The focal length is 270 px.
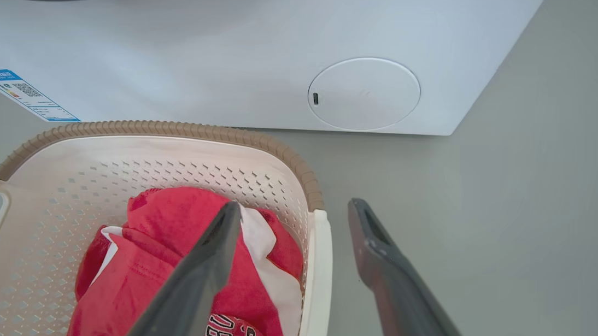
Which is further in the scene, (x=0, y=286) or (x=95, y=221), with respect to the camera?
(x=95, y=221)

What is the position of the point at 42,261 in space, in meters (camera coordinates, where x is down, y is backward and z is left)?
(0.084, -0.225, 0.232)

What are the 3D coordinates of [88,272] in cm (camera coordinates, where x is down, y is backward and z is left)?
(10.4, -25.3, 21.1)

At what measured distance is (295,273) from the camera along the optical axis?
0.768ft

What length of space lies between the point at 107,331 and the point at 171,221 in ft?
0.334

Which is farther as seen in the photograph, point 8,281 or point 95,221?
point 95,221

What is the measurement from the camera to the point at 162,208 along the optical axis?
23.7cm

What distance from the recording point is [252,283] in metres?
0.216

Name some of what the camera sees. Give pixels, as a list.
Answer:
- round cover (364,94)
- white washing machine (268,47)

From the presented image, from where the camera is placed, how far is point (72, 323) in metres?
0.214

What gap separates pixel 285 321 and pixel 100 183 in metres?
0.222

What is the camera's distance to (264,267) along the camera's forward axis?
8.79 inches

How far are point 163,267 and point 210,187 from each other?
0.263 feet

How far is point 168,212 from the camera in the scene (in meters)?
0.237

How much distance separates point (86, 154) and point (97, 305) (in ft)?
0.429

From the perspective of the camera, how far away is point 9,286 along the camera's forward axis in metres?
0.197

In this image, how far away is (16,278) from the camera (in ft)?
0.667
